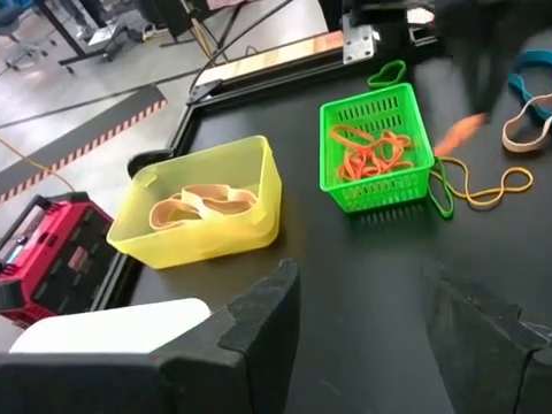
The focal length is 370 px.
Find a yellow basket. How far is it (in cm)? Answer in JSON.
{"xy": [236, 165], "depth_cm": 46.8}
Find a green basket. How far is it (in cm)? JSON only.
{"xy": [382, 109], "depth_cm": 47.0}
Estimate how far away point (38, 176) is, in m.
2.658
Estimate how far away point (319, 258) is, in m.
0.391
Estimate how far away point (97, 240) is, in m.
1.622
